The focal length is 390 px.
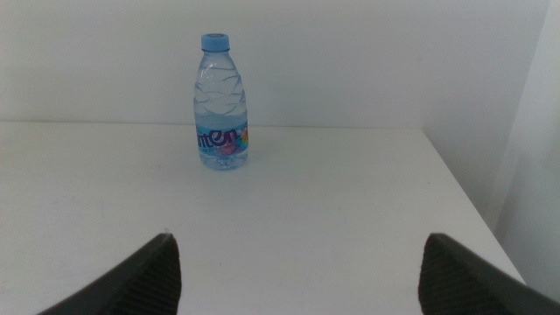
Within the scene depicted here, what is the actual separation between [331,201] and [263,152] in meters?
0.150

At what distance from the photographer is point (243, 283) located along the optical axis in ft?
1.126

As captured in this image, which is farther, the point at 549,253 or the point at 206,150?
the point at 549,253

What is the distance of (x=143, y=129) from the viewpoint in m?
0.636

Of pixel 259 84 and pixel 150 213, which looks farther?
pixel 259 84

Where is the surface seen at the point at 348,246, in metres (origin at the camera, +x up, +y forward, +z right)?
(-0.086, 0.390, 0.073)

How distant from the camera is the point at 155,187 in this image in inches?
19.02

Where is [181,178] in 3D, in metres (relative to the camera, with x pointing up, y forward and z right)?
(-0.025, 0.502, -0.118)

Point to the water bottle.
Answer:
(220,105)

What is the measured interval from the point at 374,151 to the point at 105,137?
409 mm

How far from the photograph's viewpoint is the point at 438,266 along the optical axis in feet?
0.348

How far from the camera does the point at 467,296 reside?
9.2 cm

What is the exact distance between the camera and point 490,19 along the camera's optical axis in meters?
0.569

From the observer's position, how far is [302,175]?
51.6 cm

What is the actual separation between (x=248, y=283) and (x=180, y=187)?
18.3 centimetres

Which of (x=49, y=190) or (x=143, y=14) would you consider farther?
(x=143, y=14)

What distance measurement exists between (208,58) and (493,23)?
41.3cm

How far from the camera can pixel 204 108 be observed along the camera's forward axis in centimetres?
48.5
